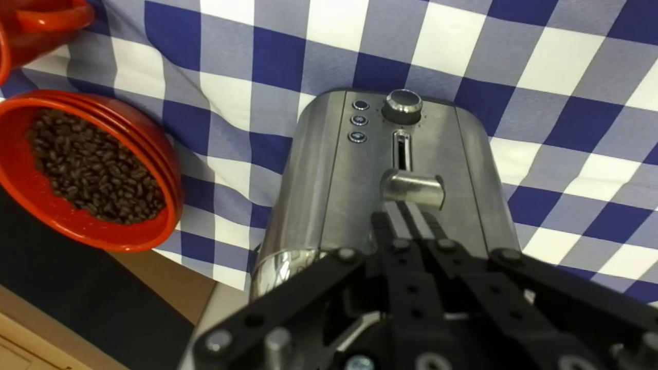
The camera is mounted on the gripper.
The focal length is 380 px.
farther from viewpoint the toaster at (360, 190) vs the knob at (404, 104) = the knob
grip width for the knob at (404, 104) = 2.5 centimeters
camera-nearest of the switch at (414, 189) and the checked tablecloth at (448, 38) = the switch
